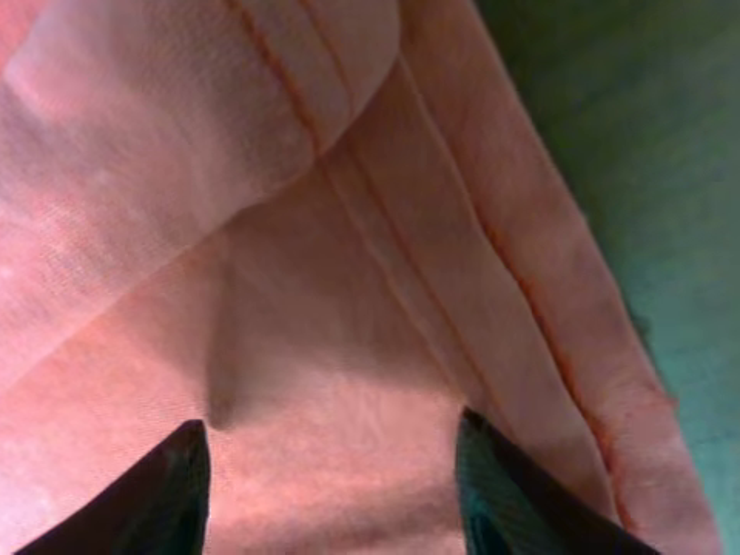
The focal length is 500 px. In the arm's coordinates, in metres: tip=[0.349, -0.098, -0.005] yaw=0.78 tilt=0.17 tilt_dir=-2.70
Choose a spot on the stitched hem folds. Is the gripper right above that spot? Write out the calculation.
Stitched hem folds: at (350, 202)
Where the gripper would land: (332, 445)
Gap right in the image ≈ 0.003 m
Gap up in the image ≈ 0.048 m
Image right, in the arm's axes = (cos(yaw), sin(yaw)) = (cos(0.78), sin(0.78)) = (0.711, 0.703)
Image up, in the arm's axes = (-sin(yaw), cos(yaw)) = (-0.703, 0.711)
Move = gap right × image right + gap up × image up = 0.003 × (0.711, 0.703) + 0.048 × (-0.703, 0.711) = (-0.032, 0.036) m
Goal = tip + move = (0.349, -0.098) + (-0.032, 0.036) = (0.317, -0.062) m
Length of the move = √((-0.032)² + 0.036²) = 0.048 m
Lined up (within 0.02 m)? 0.048 ≥ 0.02, so no
